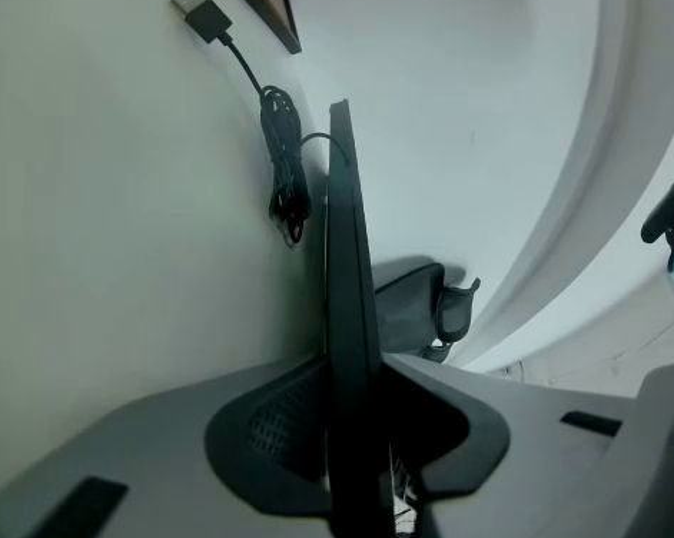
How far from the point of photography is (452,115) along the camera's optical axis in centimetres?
31.0

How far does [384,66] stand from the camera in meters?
0.256

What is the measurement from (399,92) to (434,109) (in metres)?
0.073

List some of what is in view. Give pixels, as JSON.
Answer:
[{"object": "keyboard", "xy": [339, 215]}]

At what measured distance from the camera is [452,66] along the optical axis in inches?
9.42

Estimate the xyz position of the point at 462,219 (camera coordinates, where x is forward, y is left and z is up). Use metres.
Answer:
(0.532, -0.349, 0.134)

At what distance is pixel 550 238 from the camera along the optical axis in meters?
0.575

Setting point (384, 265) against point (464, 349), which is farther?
point (464, 349)

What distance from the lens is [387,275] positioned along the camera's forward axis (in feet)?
2.522

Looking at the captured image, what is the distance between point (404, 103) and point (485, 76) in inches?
6.28

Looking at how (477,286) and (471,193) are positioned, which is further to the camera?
(477,286)

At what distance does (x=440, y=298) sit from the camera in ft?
2.425

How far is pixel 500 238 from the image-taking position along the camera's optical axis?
1.936ft

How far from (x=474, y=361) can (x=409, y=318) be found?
154.2 cm

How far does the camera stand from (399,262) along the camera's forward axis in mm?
703

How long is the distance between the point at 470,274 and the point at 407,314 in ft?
0.984

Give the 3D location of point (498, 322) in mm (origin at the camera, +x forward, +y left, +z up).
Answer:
(1182, -1041, -370)

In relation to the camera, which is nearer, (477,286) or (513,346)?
(477,286)
